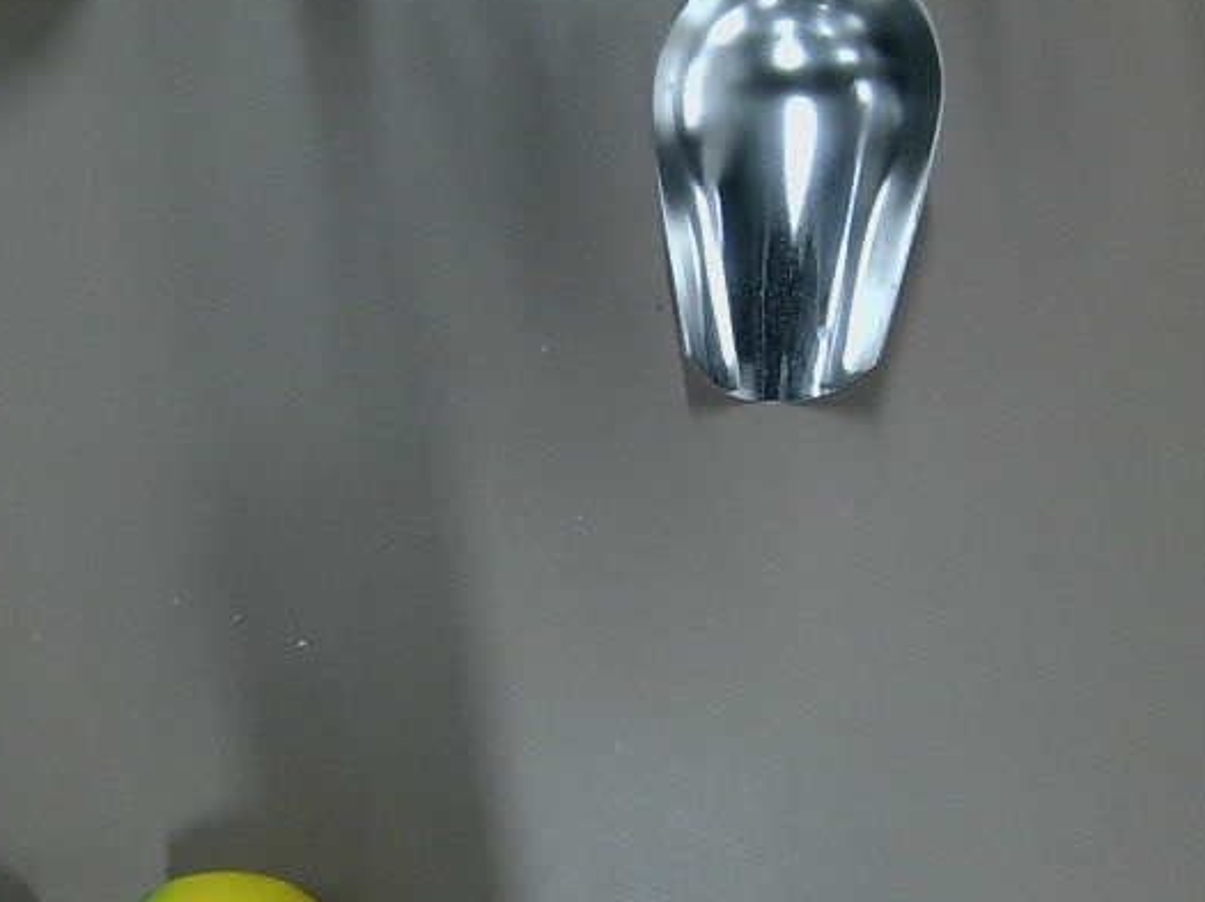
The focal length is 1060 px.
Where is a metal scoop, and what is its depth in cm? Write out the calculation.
Location: (797, 92)
Endpoints: (662, 192), (923, 192)
Span in pixels = 923 - 662 = 261 px
Physical span ≈ 9.1 cm
Distance = focal length * physical span / span in pixels = 1060 * 9.1 / 261 = 37.0 cm
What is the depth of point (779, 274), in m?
0.376
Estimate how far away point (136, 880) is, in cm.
40.7
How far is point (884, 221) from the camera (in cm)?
37.2
